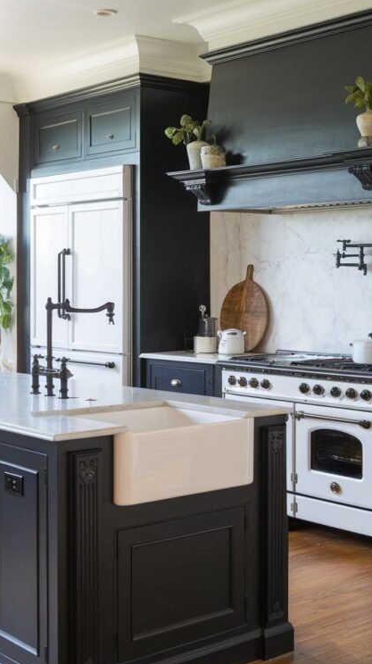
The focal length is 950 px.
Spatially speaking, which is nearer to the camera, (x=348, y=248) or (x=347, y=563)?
(x=347, y=563)

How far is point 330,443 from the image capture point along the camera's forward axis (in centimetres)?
498

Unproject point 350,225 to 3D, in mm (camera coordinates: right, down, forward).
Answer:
(961, -624, 5566)

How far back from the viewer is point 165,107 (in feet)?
20.7

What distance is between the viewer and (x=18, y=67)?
22.8ft

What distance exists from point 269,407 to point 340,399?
4.89 ft

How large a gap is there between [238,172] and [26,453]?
2916mm

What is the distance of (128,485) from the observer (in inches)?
117

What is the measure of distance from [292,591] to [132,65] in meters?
3.59

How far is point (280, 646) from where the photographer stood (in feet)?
11.3

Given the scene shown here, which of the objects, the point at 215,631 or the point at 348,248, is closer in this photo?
the point at 215,631

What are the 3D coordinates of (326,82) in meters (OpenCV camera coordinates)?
(0.73, -1.30, 4.98)

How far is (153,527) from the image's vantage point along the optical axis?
311 centimetres

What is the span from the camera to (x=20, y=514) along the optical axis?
305 centimetres

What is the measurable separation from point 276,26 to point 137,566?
10.8 ft

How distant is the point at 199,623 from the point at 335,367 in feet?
6.70

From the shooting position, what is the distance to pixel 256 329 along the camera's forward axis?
6.19 metres

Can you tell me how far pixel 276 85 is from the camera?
526 centimetres

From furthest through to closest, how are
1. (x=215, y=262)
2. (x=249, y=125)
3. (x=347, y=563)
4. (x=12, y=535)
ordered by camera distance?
(x=215, y=262)
(x=249, y=125)
(x=347, y=563)
(x=12, y=535)

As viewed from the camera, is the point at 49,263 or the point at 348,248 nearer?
the point at 348,248

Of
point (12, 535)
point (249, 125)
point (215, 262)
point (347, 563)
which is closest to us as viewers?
point (12, 535)

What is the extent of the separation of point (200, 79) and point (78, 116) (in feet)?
3.09

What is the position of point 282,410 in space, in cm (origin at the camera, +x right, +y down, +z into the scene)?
(35, 29, 346)
